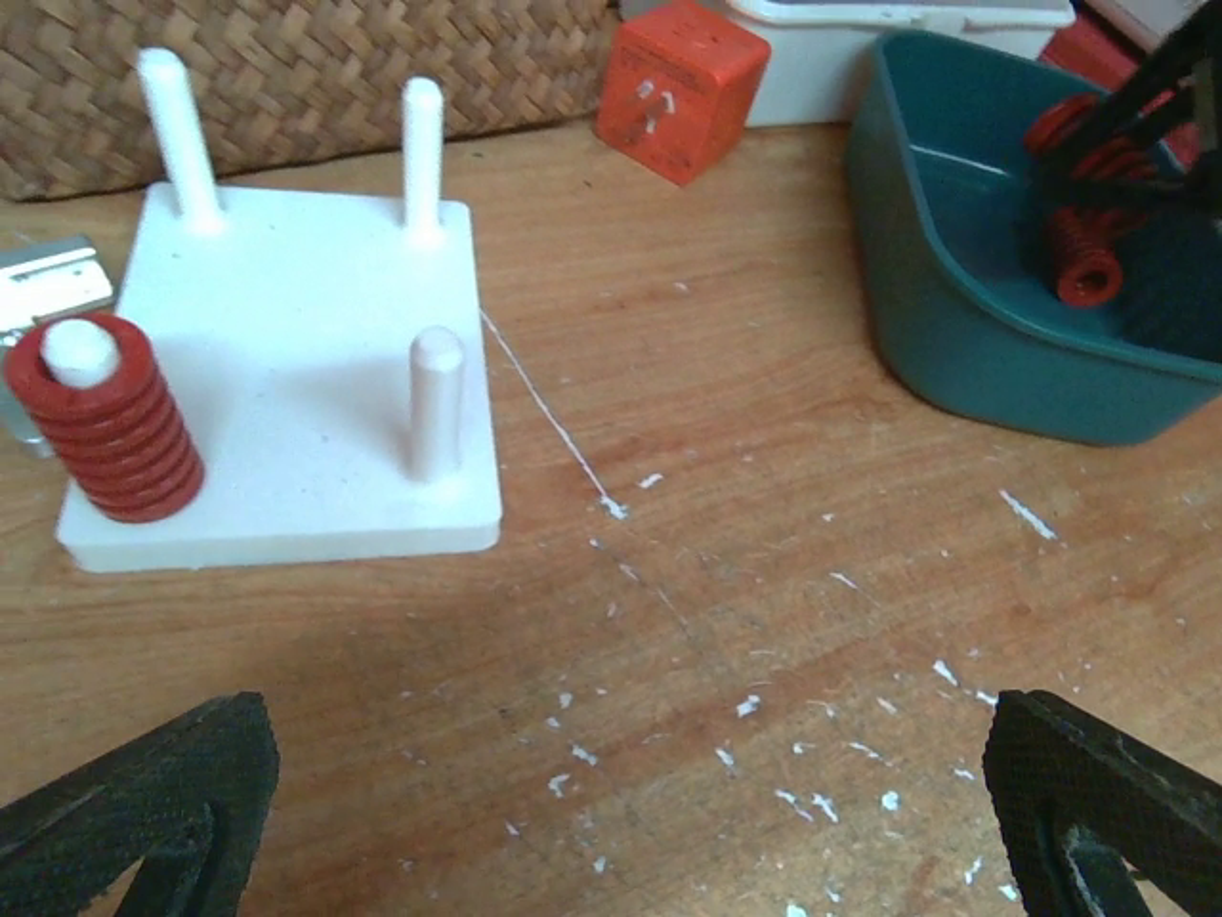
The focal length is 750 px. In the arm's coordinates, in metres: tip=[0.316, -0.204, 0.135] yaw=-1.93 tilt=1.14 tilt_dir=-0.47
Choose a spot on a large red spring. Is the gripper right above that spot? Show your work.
Large red spring: pixel (117, 430)
Going straight down, the gripper lands at: (529, 893)
Gap right in the image ≈ -0.111 m
Gap up in the image ≈ 0.081 m
Image right, in the arm's axes = (cos(yaw), sin(yaw)) = (cos(-1.93), sin(-1.93)) = (-0.352, -0.936)
Image up, in the arm's axes = (-sin(yaw), cos(yaw)) = (0.936, -0.352)
Move = gap right × image right + gap up × image up = -0.111 × (-0.352, -0.936) + 0.081 × (0.936, -0.352) = (0.115, 0.075) m
Goal = tip + move = (0.316, -0.204) + (0.115, 0.075) = (0.431, -0.129) m
Distance to move = √(0.115² + 0.075²) = 0.137 m
Lined up (within 0.02 m)? 0.137 ≥ 0.02, so no
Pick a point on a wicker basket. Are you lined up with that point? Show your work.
Wicker basket: pixel (298, 81)
Going straight down, the gripper lands at: (529, 893)
Gap right in the image ≈ -0.120 m
Gap up in the image ≈ 0.266 m
Image right, in the arm's axes = (cos(yaw), sin(yaw)) = (cos(-1.93), sin(-1.93)) = (-0.352, -0.936)
Image up, in the arm's axes = (-sin(yaw), cos(yaw)) = (0.936, -0.352)
Move = gap right × image right + gap up × image up = -0.120 × (-0.352, -0.936) + 0.266 × (0.936, -0.352) = (0.291, 0.019) m
Goal = tip + move = (0.316, -0.204) + (0.291, 0.019) = (0.607, -0.185) m
Distance to move = √(0.291² + 0.019²) = 0.292 m
Lined up (within 0.02 m)? 0.292 ≥ 0.02, so no
